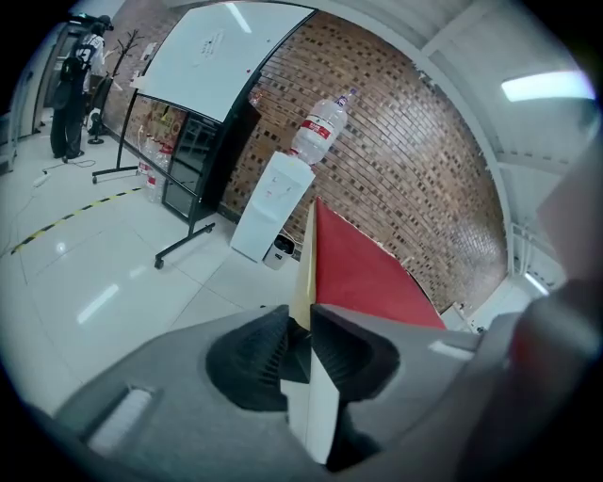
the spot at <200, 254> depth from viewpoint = 36 inches.
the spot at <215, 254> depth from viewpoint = 40 inches.
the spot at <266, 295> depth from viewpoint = 40 inches.
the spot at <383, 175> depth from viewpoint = 45 inches.
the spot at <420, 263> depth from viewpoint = 60 inches.
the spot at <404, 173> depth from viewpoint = 44 inches.
